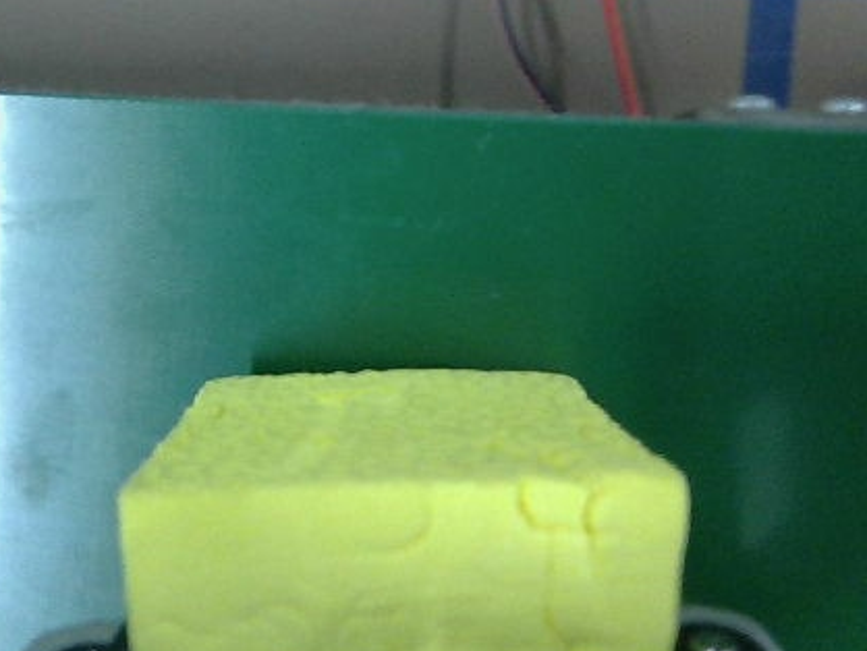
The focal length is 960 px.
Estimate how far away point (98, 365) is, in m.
0.17
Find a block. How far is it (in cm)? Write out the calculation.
Position in the image: (376, 538)
Endpoints: (121, 540), (685, 540)
Size in pixels = 685 − 121 = 564 px
True size ≈ 6.2 cm
Distance = focal length × true size ÷ size in pixels = 960 × 6.2 ÷ 564 = 10.6 cm
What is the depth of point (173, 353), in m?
0.17
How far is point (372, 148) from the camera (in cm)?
16.4
